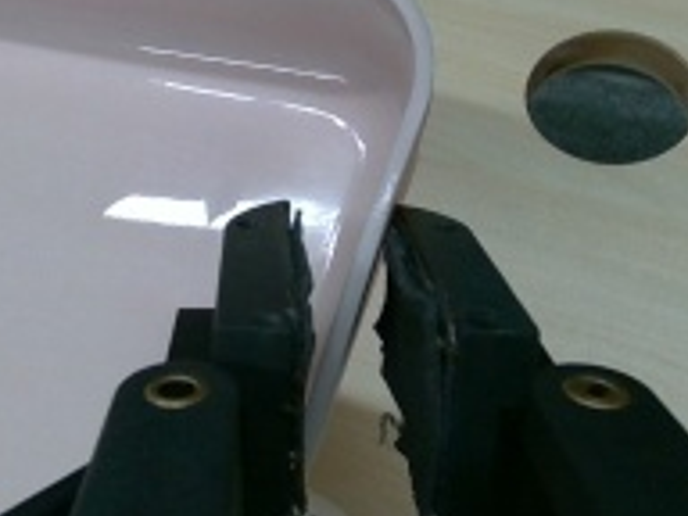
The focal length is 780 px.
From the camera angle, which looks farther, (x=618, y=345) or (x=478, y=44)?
(x=478, y=44)

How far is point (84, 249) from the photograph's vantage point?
0.168m

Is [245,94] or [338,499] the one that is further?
[338,499]

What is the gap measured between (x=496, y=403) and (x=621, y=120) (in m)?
0.196

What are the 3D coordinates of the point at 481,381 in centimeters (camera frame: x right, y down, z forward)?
(1.3, 1.2, 7.7)

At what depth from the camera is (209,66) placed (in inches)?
7.01

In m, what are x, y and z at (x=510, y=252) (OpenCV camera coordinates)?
(0.047, -0.002, 0.229)

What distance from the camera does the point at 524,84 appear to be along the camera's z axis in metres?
0.253

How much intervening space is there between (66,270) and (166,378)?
10.5 cm

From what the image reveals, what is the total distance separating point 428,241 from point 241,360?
3.1 cm

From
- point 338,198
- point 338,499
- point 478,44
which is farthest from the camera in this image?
point 478,44

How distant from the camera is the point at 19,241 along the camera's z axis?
6.71 inches

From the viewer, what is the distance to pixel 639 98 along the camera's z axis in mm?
255

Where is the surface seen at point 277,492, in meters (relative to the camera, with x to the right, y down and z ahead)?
(-0.007, 0.023, 0.079)

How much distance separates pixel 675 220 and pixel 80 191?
0.529 ft

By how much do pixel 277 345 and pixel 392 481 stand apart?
0.142 metres

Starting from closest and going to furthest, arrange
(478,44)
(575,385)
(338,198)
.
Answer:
(575,385)
(338,198)
(478,44)

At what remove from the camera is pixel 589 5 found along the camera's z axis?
26.1 centimetres

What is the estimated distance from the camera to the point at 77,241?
0.169 m

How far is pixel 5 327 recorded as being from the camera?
0.163 meters

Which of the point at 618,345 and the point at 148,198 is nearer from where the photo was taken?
the point at 148,198

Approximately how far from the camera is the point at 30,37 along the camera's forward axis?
188mm

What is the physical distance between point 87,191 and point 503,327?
0.405 feet
